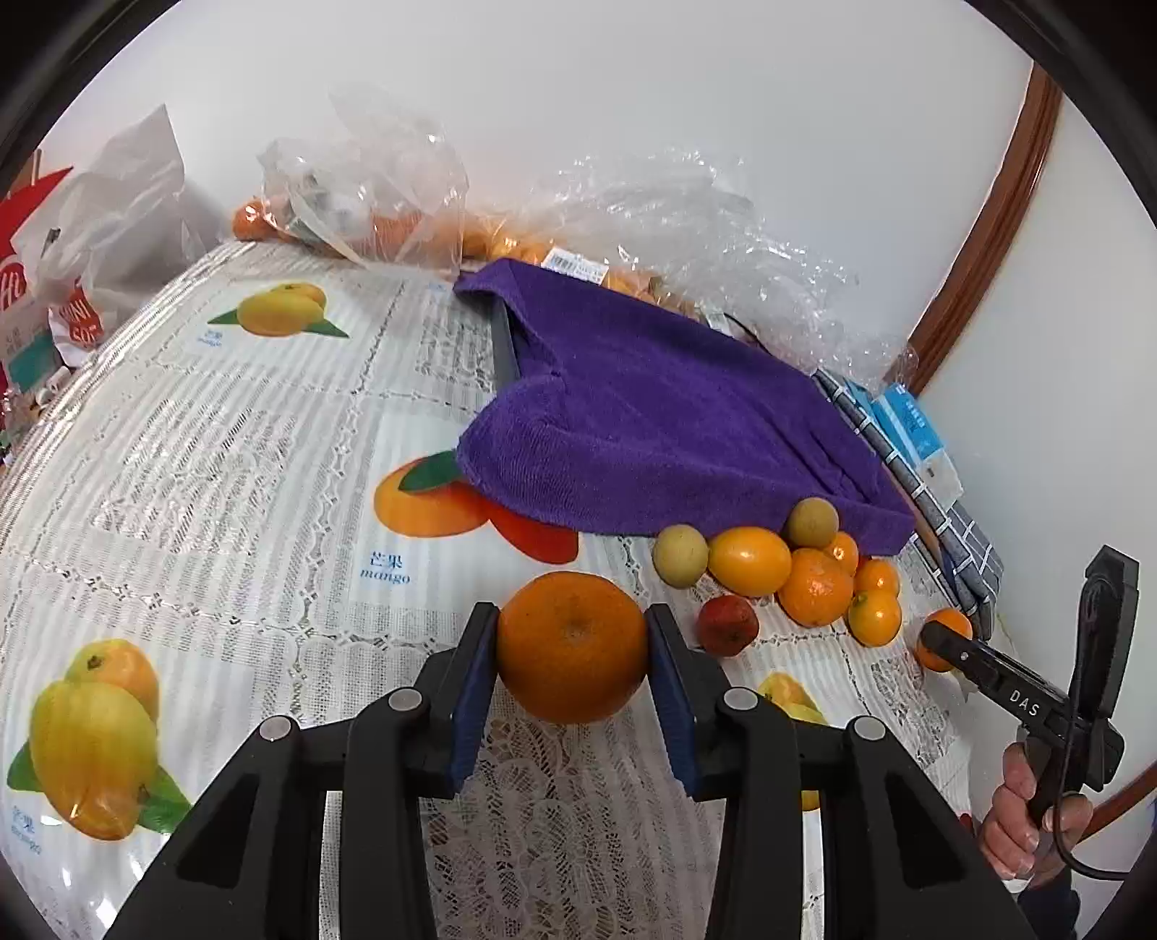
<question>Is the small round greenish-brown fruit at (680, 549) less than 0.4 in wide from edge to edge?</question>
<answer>No.</answer>
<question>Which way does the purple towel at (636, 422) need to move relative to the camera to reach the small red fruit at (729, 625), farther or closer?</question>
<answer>Closer.</answer>
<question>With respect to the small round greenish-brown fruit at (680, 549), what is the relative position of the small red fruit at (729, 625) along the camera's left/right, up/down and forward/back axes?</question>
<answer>Right by 0.6 in; down by 1.1 in; back by 0.6 in.</answer>
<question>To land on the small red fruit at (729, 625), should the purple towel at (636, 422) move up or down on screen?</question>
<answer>Down.</answer>
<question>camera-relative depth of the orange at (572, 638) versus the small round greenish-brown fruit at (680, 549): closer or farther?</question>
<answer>Closer.</answer>
